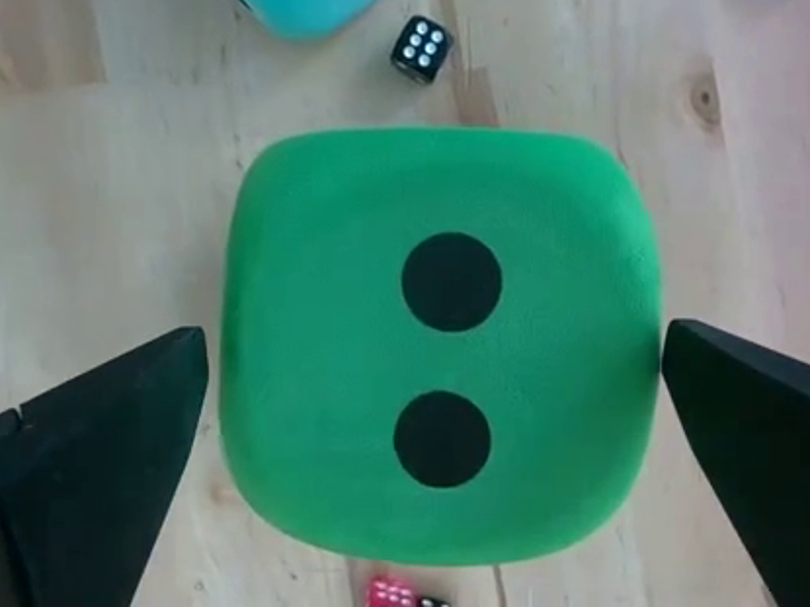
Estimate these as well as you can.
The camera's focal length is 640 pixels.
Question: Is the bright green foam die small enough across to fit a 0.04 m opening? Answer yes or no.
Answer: no

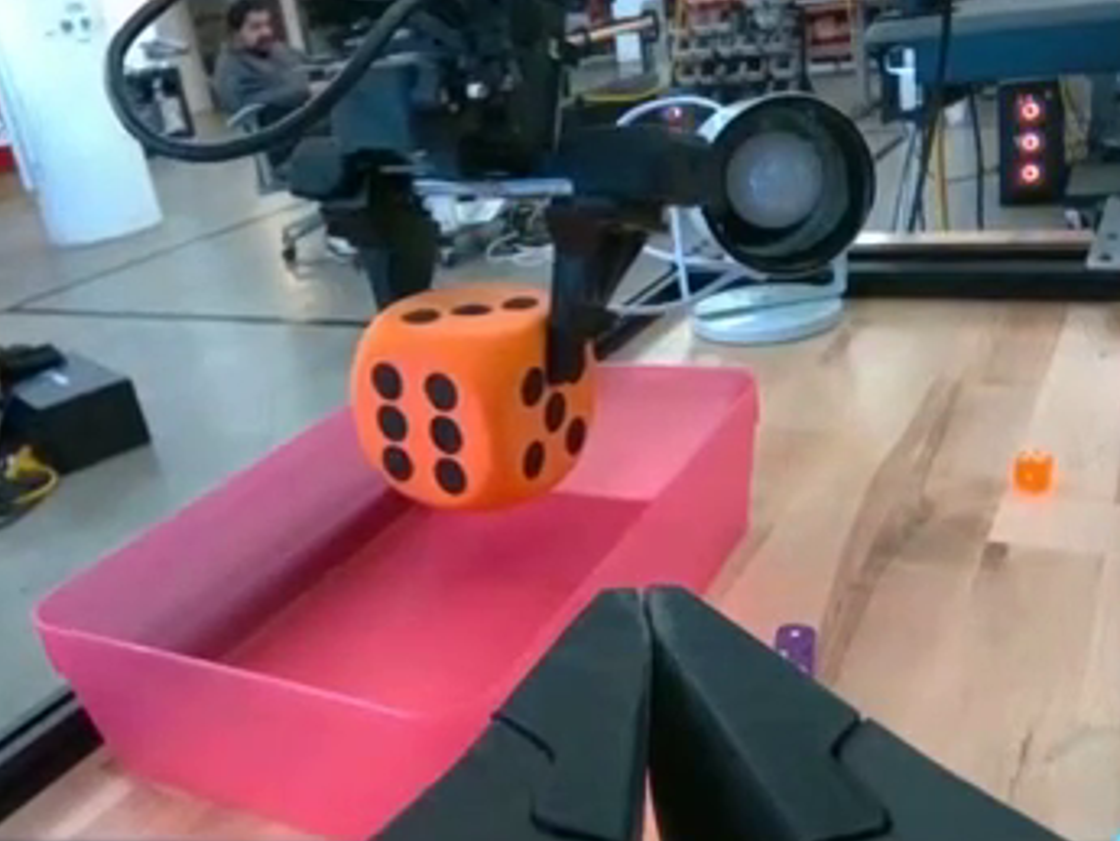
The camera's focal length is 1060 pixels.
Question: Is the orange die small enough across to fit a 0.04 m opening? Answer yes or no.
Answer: no

